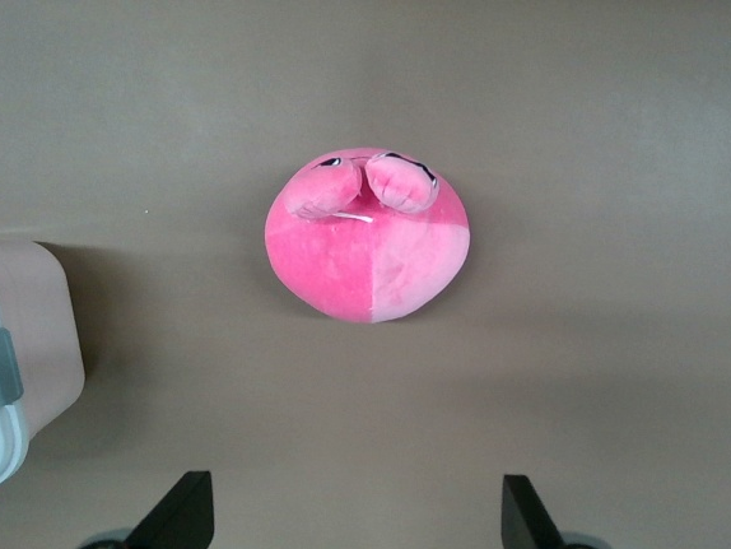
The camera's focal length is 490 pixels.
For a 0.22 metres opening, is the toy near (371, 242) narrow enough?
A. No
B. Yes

B

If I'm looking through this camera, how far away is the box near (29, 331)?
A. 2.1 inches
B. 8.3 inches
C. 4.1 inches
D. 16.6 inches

D

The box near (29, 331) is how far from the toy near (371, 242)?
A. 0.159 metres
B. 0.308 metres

B

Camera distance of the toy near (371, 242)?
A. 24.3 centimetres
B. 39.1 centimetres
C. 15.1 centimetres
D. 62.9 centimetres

B

